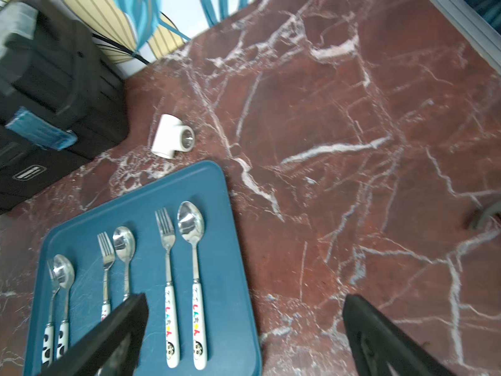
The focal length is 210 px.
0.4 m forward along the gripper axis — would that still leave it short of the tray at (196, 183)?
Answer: no
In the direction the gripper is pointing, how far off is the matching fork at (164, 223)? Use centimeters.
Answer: The forward distance from the fingertips along the approach axis to the matching fork at (164, 223) is 19.3 cm.
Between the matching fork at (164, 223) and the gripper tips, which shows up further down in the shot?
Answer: The gripper tips are further down in the shot.
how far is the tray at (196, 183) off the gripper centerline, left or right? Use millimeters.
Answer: Lining my fingers up with the tray at (196, 183) takes a sideways move of 74 mm to the left.
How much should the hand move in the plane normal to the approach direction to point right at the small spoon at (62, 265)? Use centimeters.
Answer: The sideways and vertical offset from the gripper's axis to the small spoon at (62, 265) is 29.3 cm to the left and 17.2 cm down.
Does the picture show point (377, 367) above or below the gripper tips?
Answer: Point (377, 367) appears below the gripper tips in the picture.
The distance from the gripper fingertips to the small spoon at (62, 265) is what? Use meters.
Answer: The small spoon at (62, 265) is located 0.387 m from the end effector's fingertips.
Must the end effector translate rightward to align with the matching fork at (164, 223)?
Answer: no
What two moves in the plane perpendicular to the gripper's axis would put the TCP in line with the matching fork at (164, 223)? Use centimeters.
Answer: To line the gripper up with the matching fork at (164, 223) in its own frame, it should move 11.8 cm to the left and 10.0 cm down.
